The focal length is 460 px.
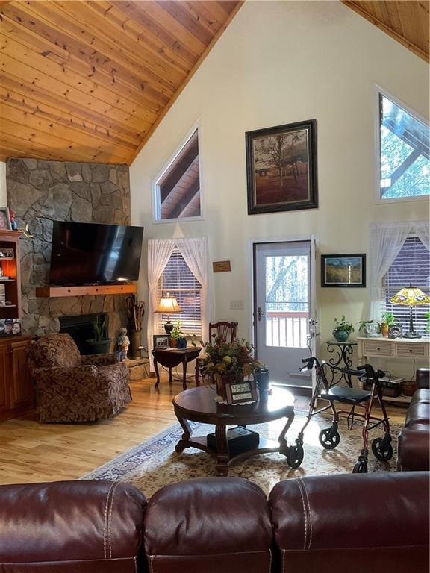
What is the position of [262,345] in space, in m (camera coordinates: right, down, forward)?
(0.69, 0.87, 6.68)

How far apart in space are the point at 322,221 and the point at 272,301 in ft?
4.42

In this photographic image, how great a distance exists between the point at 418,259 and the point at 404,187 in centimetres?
91

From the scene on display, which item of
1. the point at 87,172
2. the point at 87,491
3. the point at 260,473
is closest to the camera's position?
the point at 87,491

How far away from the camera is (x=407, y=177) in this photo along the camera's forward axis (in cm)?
562

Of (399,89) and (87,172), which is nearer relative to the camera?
(399,89)

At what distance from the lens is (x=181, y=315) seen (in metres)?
7.39

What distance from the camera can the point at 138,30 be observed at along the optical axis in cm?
564

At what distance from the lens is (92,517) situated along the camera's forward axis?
4.06 ft

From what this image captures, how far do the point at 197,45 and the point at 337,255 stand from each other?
3651 mm

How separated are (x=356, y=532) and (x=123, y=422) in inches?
166

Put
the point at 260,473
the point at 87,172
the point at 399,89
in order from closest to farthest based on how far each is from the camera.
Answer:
the point at 260,473
the point at 399,89
the point at 87,172

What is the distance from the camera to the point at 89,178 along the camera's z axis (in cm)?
696

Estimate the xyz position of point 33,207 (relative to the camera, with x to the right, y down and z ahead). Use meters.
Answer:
(-2.43, -1.05, 6.11)

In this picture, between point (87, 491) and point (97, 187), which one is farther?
point (97, 187)

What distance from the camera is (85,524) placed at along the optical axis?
4.03 ft

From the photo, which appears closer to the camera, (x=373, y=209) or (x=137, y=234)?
(x=373, y=209)

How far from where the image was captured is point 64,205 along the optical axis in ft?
21.5

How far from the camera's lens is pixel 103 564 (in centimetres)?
121

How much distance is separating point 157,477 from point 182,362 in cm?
312

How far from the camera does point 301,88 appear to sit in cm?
623

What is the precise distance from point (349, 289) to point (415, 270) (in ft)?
2.69

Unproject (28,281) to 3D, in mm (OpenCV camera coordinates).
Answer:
(-2471, -64, 6062)
